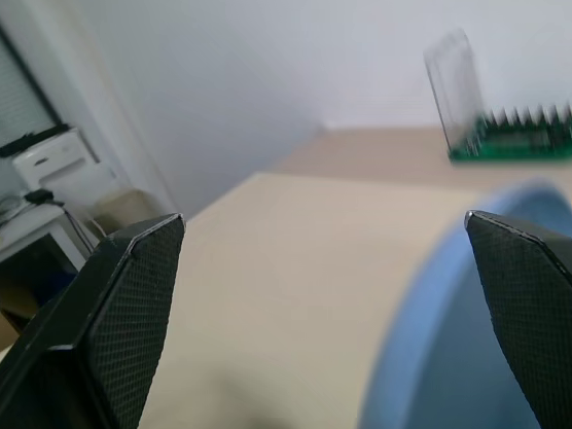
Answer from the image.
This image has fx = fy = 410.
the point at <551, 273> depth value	2.7 in
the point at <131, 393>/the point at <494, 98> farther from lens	The point at <494, 98>
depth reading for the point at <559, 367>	2.7 in
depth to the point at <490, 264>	3.6 in
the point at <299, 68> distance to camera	32.5 in
